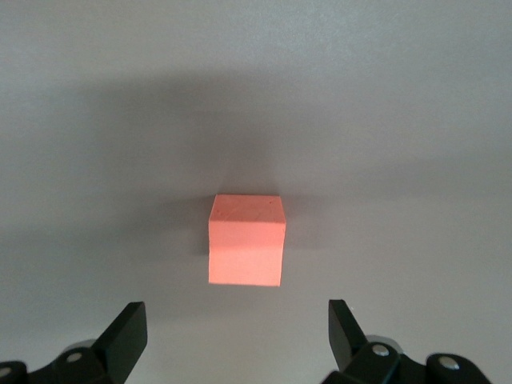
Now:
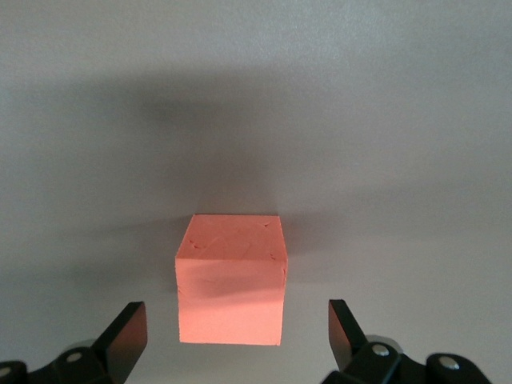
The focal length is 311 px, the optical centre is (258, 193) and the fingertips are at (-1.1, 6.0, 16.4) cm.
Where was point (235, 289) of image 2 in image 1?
[249, 242]
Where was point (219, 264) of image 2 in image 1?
[238, 224]
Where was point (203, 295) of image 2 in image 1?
[226, 246]
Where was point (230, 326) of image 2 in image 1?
[245, 269]
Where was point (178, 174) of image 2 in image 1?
[205, 163]
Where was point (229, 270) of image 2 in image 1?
[245, 228]
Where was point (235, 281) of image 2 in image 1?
[249, 237]
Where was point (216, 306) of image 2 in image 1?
[235, 254]
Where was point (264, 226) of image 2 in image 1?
[269, 202]
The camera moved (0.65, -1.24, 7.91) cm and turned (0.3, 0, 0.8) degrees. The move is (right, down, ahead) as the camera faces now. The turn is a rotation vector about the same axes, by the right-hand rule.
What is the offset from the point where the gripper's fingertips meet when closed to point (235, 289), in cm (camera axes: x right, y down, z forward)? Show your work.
In image 1: (249, 242)
Lens distortion: small
Corrected for the turn = (249, 242) rotated by (-0.3, 0, -0.8) degrees = (250, 244)
Shift in y = 244 - 289 = -45 px
Pixels from centre = 244 - 193 = 51 px
Depth = (focal length × move down - pixels from centre × move ahead) / shift = (311 × (-1.24) - 51 × 7.91) / (-45) = (-385.64 - 403.41) / (-45) = -789.05 / (-45) = 17.5 cm
Right of the camera = (x - centre x) × depth / focal length = (235 - 258) × 17.5 / 311 = -1.3 cm
Down from the camera = (y - centre y) × depth / focal length = (289 - 193) × 17.5 / 311 = 5.4 cm
From the fingertips = (right, down, depth) - fingertips = (-1.3, 5.4, 17.5) - (-1.1, 6.0, 16.4) = (-0.2, -0.6, 1.1) cm
Would the fingertips close on that exact spot? maybe
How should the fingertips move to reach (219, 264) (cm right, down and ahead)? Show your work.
In image 1: (238, 224)
Lens distortion: small
Corrected for the turn = (238, 224) rotated by (-0.3, 0, -0.8) degrees = (238, 226)
Shift in y = 226 - 264 = -38 px
Pixels from centre = 226 - 193 = 33 px
Depth = (focal length × move down - pixels from centre × move ahead) / shift = (311 × (-1.24) - 33 × 7.91) / (-38) = (-385.64 - 261.03) / (-38) = -646.67 / (-38) = 17.0 cm
Right of the camera = (x - centre x) × depth / focal length = (219 - 258) × 17.0 / 311 = -2.1 cm
Down from the camera = (y - centre y) × depth / focal length = (264 - 193) × 17.0 / 311 = 3.9 cm
From the fingertips = (right, down, depth) - fingertips = (-2.1, 3.9, 17.0) - (-1.1, 6.0, 16.4) = (-1.0, -2.1, 0.6) cm
Would the fingertips close on that exact spot? no
